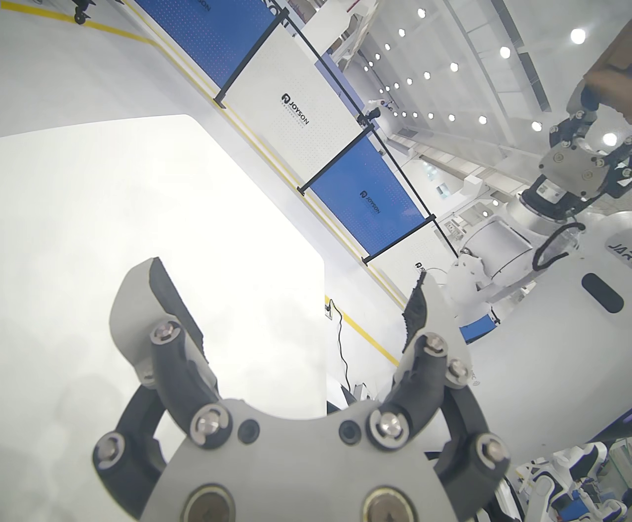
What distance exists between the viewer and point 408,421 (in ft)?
0.20

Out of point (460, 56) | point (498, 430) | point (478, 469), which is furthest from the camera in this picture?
point (460, 56)

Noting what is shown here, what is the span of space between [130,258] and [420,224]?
3488 mm

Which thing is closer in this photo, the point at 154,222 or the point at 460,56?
the point at 154,222

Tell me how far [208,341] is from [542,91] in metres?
6.28

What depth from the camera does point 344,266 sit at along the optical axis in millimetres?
2902

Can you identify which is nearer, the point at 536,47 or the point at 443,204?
the point at 536,47

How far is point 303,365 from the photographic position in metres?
0.45

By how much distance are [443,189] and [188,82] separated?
230.52 inches

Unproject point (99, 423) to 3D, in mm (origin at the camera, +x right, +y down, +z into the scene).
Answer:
(-174, 136, 188)

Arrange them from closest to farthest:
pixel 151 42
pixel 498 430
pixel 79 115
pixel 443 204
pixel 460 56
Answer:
pixel 498 430
pixel 79 115
pixel 151 42
pixel 460 56
pixel 443 204

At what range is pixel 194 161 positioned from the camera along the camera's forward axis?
52.2 centimetres

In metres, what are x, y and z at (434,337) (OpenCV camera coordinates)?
(0.048, 0.026, 0.084)

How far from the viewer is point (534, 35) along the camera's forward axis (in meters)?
3.12

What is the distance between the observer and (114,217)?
30.2 centimetres

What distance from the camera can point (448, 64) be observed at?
4731mm

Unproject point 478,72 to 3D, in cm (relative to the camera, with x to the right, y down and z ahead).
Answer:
(351.1, -382.7, 434.7)

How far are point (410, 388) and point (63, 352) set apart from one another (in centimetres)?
27.7

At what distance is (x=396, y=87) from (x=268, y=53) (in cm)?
535.1

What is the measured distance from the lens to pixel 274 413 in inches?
13.22

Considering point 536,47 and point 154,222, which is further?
point 536,47

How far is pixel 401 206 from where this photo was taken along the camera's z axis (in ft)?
10.17

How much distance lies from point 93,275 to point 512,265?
546mm
